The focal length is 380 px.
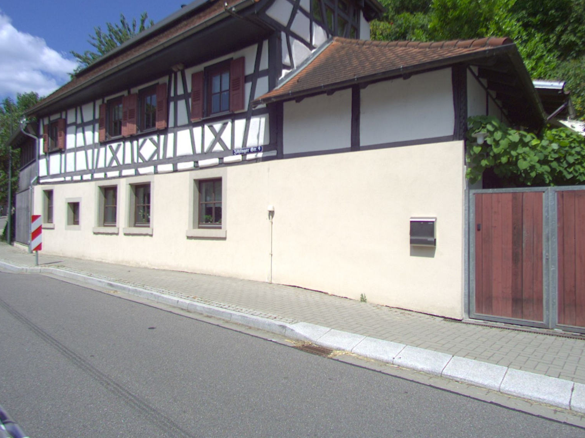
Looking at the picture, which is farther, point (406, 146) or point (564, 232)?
point (406, 146)

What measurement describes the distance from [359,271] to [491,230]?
2171mm

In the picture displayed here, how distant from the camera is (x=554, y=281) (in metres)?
5.17

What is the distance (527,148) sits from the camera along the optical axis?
17.9 feet

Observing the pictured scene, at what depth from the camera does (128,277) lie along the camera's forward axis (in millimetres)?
8784

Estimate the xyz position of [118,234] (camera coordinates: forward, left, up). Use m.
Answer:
(11.08, 4.98, -0.43)

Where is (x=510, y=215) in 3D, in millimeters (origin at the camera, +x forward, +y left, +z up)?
(5489, -3120, 42)

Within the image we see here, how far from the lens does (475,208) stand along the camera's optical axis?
18.6ft

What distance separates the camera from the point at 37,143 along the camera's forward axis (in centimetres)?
1493

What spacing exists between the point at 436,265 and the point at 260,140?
175 inches

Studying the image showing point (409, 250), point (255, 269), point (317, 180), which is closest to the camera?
point (409, 250)

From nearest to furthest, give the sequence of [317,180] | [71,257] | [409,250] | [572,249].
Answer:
[572,249] → [409,250] → [317,180] → [71,257]

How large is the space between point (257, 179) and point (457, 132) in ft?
13.1

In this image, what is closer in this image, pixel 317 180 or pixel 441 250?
pixel 441 250

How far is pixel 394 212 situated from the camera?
630 centimetres

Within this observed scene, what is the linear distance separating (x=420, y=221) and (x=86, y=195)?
10.5m

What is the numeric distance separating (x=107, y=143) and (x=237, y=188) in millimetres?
5905

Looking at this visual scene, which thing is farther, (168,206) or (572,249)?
(168,206)

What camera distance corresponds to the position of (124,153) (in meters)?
11.4

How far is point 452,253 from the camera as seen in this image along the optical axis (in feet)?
18.9

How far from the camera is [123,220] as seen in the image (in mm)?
11004

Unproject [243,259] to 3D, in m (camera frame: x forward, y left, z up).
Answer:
(8.25, 1.04, -0.85)

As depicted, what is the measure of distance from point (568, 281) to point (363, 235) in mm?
2936
